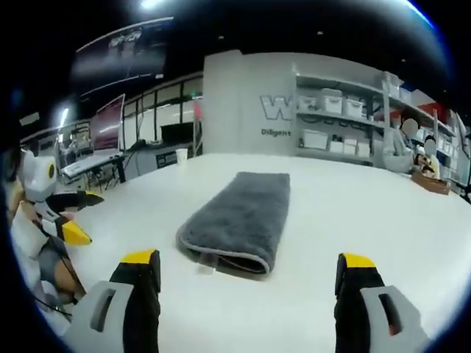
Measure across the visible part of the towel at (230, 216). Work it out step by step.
Real size ≈ 16.6 cm
Edge pixels: (196, 211), (284, 226)
Size in pixels = sqrt((284 - 196)^2 + (226 - 211)^2) = 89 px
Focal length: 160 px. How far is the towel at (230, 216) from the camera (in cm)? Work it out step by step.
Depth = focal length * real size / size in pixels = 160 * 16.6 / 89 = 29.8 cm
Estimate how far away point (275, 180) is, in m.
0.45
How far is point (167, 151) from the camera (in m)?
2.17
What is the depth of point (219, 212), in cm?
29.4
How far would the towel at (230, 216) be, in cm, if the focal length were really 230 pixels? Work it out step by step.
Depth = focal length * real size / size in pixels = 230 * 16.6 / 89 = 42.9 cm
